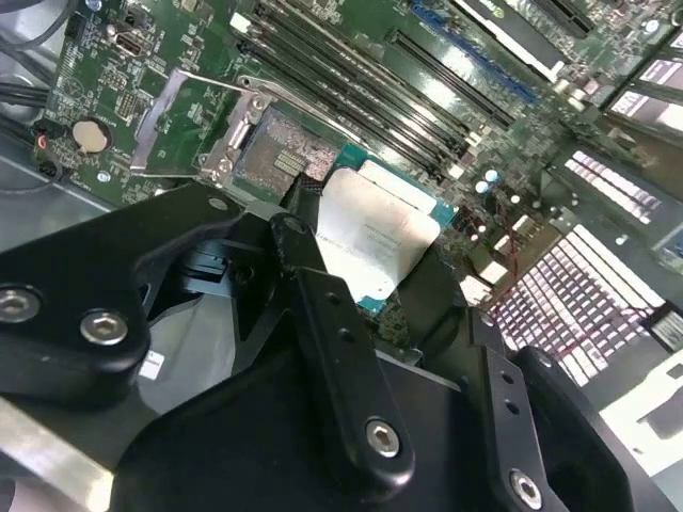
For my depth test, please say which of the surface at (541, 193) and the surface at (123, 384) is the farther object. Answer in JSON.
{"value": "surface at (541, 193)"}
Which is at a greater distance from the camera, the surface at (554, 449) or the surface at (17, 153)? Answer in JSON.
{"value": "surface at (17, 153)"}
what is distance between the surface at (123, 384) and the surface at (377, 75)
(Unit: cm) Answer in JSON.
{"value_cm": 22.9}
